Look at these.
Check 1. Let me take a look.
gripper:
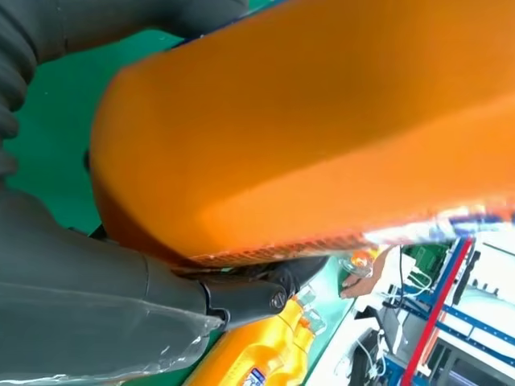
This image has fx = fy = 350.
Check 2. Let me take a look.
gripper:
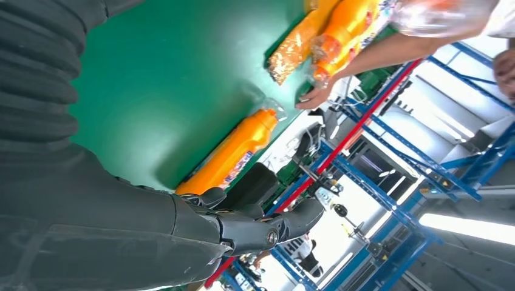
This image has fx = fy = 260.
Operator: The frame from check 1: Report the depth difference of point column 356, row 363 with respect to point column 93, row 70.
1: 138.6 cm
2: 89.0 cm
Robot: 2
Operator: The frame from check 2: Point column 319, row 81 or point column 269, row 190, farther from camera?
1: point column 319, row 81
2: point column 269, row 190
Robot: 2
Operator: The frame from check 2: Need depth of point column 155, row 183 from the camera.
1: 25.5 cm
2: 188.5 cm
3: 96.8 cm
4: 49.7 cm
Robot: 4
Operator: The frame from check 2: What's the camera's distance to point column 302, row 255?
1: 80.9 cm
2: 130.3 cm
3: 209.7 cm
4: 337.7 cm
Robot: 4
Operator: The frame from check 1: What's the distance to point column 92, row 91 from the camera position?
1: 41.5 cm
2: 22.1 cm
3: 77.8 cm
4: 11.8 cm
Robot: 2
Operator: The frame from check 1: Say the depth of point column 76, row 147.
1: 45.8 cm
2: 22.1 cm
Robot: 2
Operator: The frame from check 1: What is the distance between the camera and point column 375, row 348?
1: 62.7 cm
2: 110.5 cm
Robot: 2
